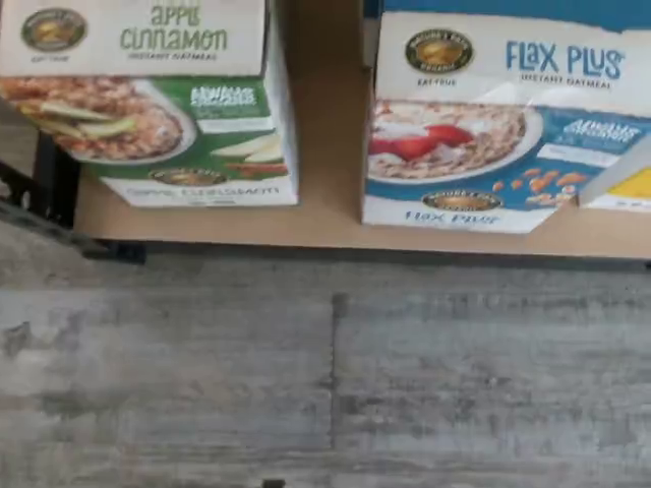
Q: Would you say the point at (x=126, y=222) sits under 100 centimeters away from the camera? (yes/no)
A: yes
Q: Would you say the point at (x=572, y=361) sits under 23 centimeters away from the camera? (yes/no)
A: no
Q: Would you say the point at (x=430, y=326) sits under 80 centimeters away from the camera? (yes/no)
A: yes
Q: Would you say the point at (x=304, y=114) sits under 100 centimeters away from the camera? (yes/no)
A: yes
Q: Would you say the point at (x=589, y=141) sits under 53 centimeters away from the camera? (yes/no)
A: yes
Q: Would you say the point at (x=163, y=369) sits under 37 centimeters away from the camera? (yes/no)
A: no
